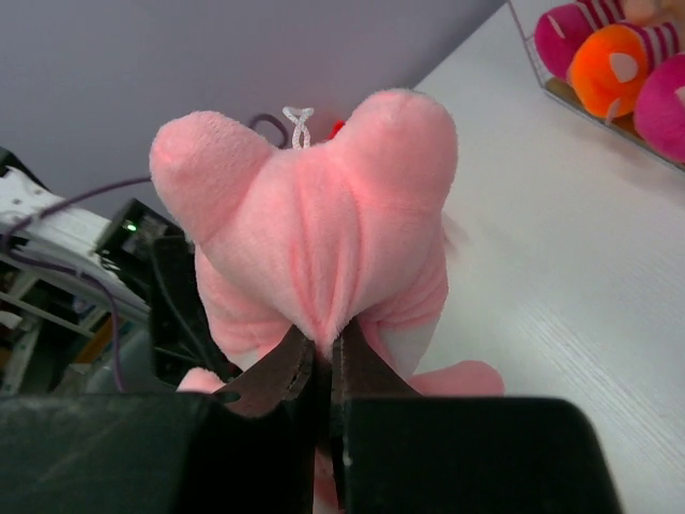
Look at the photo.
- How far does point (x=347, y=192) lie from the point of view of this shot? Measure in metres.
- Close to 0.119 metres.
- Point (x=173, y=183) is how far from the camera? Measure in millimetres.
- About 114 millimetres.
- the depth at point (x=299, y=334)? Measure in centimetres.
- Roughly 11.2 centimetres.
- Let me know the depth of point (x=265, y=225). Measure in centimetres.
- It's 11.4 centimetres away.
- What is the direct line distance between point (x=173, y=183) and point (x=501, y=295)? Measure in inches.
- ~15.6 inches
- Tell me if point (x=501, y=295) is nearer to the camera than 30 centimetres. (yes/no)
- No
